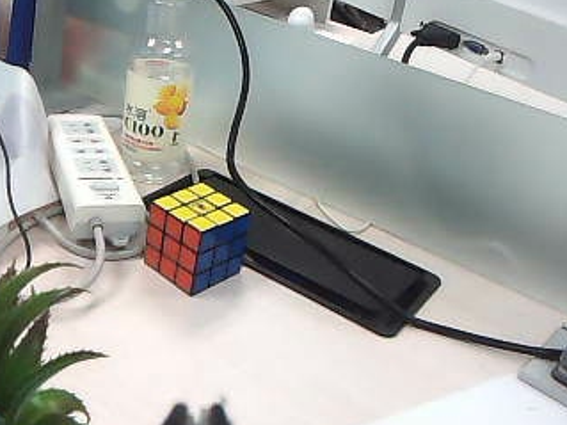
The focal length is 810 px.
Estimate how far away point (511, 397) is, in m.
0.574
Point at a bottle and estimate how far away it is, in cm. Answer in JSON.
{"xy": [157, 102], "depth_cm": 74.0}
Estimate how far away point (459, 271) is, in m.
0.722
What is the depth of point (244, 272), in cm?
66.2
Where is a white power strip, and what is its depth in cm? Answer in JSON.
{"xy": [93, 182], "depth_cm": 67.1}
